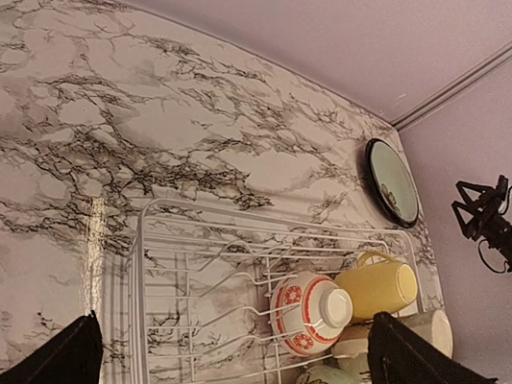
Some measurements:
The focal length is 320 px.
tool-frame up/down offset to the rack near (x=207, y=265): down: 16.9 centimetres
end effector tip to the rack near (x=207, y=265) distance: 28.2 centimetres
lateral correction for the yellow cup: right
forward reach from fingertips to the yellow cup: 20.2 centimetres
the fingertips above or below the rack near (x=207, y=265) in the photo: below
